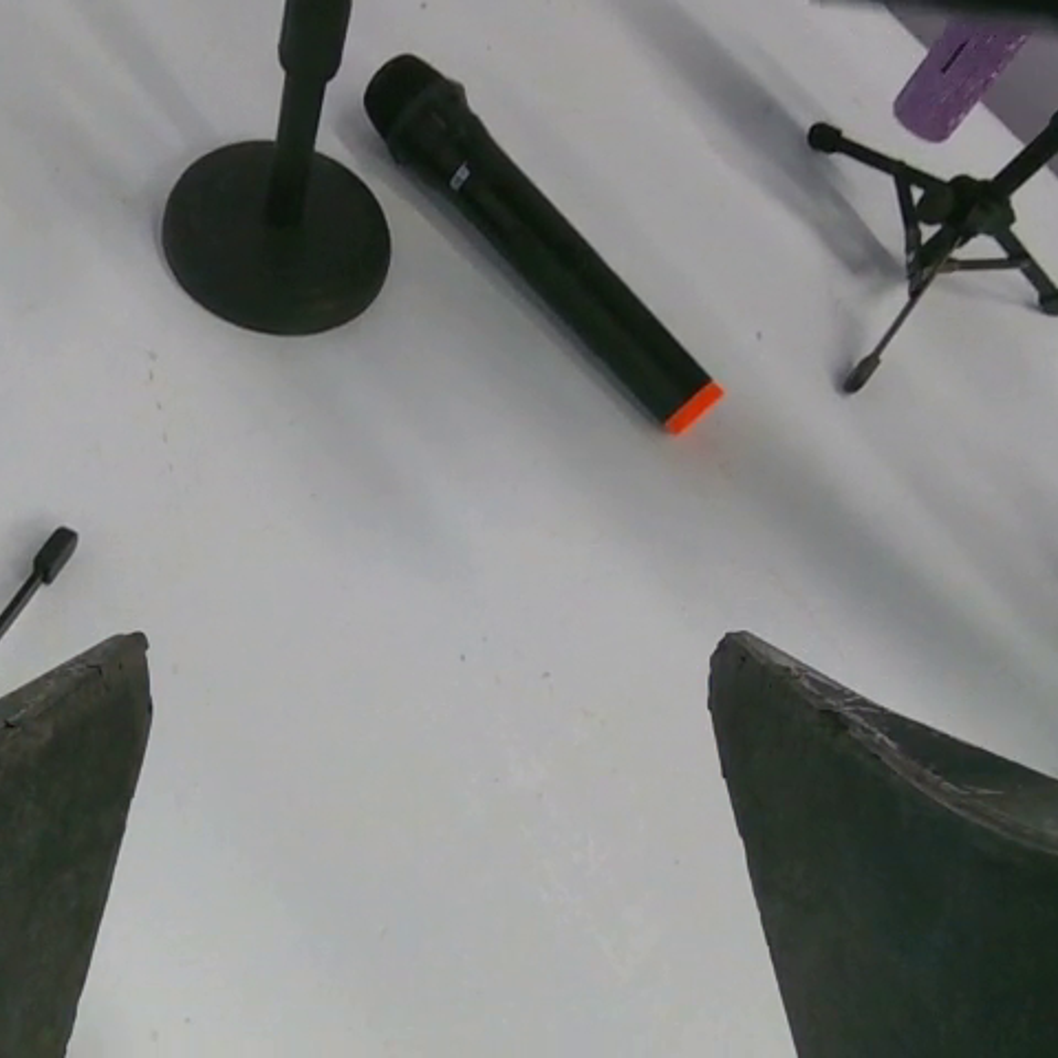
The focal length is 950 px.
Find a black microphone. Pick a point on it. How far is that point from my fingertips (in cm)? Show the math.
Where the fingertips would meet: at (428, 651), depth ≈ 14.9 cm
Black microphone: at (428, 126), depth ≈ 47.6 cm
Forward = object depth − fingertip depth = 47.6 − 14.9 = 32.7 cm
Right of the fingertips ≈ -0.4 cm
Down from the fingertips ≈ -22.2 cm
Straight-line distance = √(forward² + right² + down²) = √(32.7² + (-0.4)² + (-22.2)²) = 39.5 cm
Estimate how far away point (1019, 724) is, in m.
0.47
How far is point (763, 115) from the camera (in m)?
0.61
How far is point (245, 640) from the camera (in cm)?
38.5
